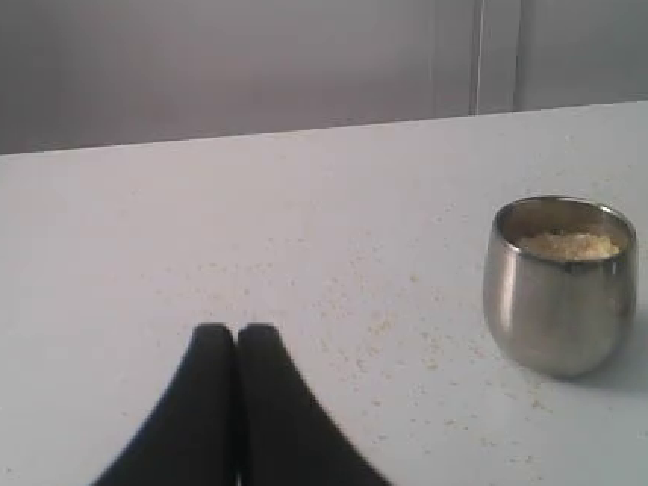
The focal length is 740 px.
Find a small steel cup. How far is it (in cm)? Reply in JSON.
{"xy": [560, 315], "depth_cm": 36.3}
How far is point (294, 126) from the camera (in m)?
1.139
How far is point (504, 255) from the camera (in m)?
0.378
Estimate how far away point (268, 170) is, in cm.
65.4
